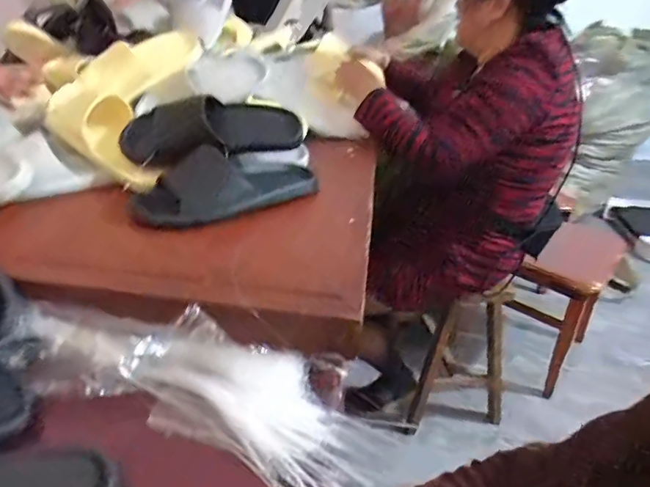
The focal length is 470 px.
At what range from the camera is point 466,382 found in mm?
1480

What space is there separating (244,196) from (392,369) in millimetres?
999

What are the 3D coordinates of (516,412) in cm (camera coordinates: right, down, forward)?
(62.2, 55.0, 153.4)

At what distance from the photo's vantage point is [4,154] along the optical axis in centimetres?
68.3

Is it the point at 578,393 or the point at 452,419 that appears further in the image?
the point at 578,393

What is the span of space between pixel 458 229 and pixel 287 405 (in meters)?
0.889

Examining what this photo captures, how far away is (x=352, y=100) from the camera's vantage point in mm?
1193

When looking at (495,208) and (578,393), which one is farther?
(578,393)

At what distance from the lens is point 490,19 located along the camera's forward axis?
104.9 cm

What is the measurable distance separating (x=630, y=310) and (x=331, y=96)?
1.657 meters

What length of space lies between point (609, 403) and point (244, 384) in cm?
158.9

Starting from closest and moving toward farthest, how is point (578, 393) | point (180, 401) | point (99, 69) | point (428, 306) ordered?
point (180, 401)
point (99, 69)
point (428, 306)
point (578, 393)

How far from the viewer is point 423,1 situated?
1.981m

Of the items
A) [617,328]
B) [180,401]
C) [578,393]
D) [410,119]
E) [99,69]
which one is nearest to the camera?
[180,401]

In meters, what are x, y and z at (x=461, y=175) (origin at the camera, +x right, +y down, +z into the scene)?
(0.330, -0.164, 1.136)

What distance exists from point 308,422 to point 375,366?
108.8 cm

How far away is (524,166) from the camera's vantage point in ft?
3.534

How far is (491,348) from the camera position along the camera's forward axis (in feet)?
4.776

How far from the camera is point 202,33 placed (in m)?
1.226

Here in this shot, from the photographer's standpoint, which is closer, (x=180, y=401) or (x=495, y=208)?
(x=180, y=401)

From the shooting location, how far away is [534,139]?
3.312 feet

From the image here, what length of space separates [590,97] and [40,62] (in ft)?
7.934

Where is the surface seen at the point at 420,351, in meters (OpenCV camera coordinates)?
(0.308, 0.348, 1.517)
